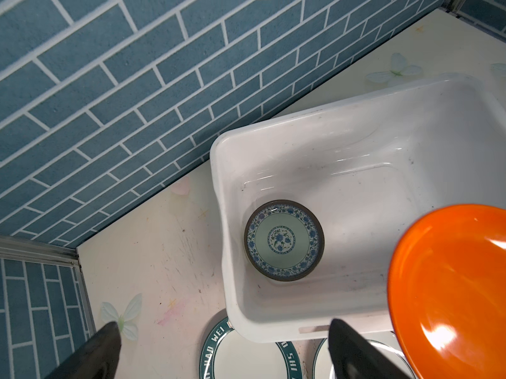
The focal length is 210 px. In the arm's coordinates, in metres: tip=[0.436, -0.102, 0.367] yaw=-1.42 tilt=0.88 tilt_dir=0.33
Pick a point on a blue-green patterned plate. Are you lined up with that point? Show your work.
Blue-green patterned plate: pixel (284, 240)
Where the gripper would land if lowered straight down: (259, 308)
Error right in the image: about 0.059 m
Error up in the image: about 0.115 m
Image right, in the arm's axes = (cos(yaw), sin(yaw)) = (cos(-1.42), sin(-1.42)) = (0.150, -0.989)
Image up, in the arm's axes = (-sin(yaw), cos(yaw)) = (0.989, 0.150)
Move = error right * image right + error up * image up = 0.059 * (0.150, -0.989) + 0.115 * (0.989, 0.150) = (0.123, -0.041) m
New position = tip + move = (0.436, -0.102) + (0.123, -0.041) = (0.559, -0.143) m
Distance to move = sqrt(0.123^2 + (-0.041)^2) = 0.130 m
Lined up (within 0.02 m)? 0.130 >= 0.02, so no
